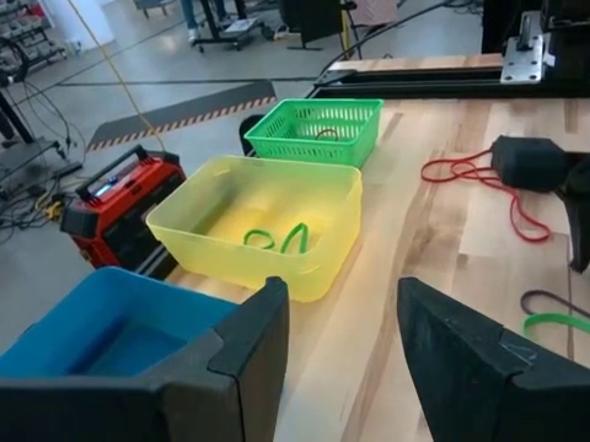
Distance from the fingertips to the yellow basket seen at (x=246, y=194): 37.5 centimeters.
The remaining forward travel before the fingers are even with the blue basket seen at (x=128, y=318) is 21.1 centimeters.
The left/right gap between the gripper fingers and the blue basket seen at (x=128, y=318) measures 17.4 centimeters to the left.
